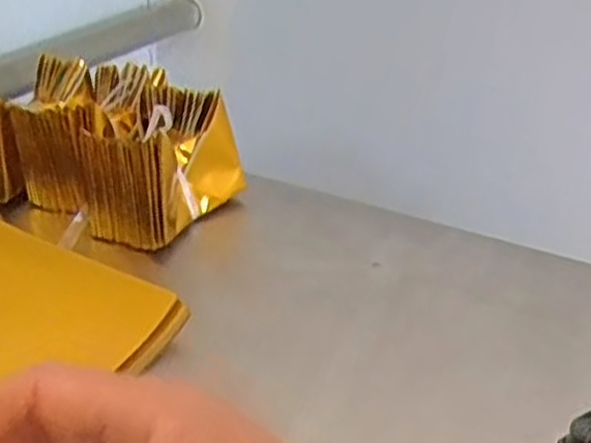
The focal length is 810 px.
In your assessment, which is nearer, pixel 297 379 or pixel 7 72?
pixel 297 379

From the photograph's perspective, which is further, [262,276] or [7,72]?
[7,72]

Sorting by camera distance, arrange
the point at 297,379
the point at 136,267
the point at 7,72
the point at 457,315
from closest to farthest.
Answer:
the point at 297,379
the point at 457,315
the point at 136,267
the point at 7,72

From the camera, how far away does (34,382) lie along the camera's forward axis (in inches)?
9.96

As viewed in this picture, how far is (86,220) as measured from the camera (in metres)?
0.526

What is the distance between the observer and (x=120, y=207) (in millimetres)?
509

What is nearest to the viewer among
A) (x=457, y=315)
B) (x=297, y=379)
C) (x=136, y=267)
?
(x=297, y=379)

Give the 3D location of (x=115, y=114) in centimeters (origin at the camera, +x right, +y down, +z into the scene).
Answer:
(-13.0, -7.7, 58.5)

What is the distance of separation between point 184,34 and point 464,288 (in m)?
0.526

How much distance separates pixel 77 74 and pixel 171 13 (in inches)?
12.32

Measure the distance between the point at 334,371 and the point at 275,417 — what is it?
4.3 centimetres

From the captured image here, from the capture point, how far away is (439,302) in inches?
18.73

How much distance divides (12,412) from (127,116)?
35.8cm

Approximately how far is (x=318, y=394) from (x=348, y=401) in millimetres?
15

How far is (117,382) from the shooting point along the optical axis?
25.3cm

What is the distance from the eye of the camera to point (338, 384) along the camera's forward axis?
415 mm

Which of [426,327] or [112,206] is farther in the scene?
[112,206]

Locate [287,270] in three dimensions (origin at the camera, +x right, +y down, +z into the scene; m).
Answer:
(-0.005, 0.031, 0.511)

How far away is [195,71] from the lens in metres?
0.924

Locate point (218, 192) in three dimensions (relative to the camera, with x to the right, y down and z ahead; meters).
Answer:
(-0.053, -0.020, 0.559)

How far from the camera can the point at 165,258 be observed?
0.516 metres

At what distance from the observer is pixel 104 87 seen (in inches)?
23.30

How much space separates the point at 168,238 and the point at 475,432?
0.226m
